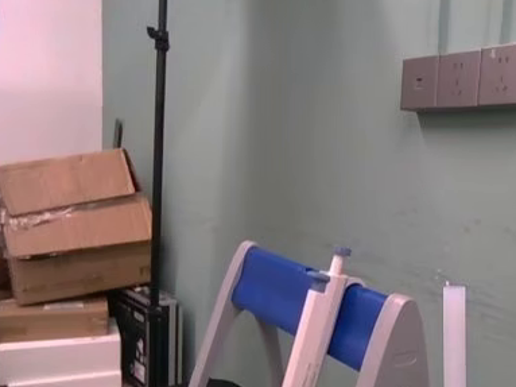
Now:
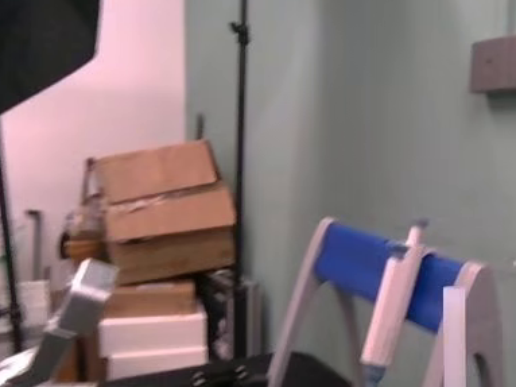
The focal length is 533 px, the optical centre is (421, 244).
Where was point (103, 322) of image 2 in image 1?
[1, 347]
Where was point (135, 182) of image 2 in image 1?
[40, 193]
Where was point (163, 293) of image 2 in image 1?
[72, 313]
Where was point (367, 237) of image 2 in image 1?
[288, 264]
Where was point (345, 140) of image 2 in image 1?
[273, 154]
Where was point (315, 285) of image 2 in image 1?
[234, 313]
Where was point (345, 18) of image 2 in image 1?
[274, 28]
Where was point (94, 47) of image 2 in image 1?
out of view
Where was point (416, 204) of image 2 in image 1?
[346, 222]
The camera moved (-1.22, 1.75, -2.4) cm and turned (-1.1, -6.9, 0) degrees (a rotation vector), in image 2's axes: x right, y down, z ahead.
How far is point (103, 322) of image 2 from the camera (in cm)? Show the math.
Same point in image 1: (1, 347)
Lens distortion: too large to triangulate
Depth: about 165.2 cm
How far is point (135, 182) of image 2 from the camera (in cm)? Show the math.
Same point in image 1: (40, 193)
Lens distortion: small
Without the rotation = (40, 193) rotated by (1.1, 6.9, 0) degrees = (129, 187)
Disparity in x = 129 - 135 = -6 px, too small to triangulate
Depth: about 174.0 cm
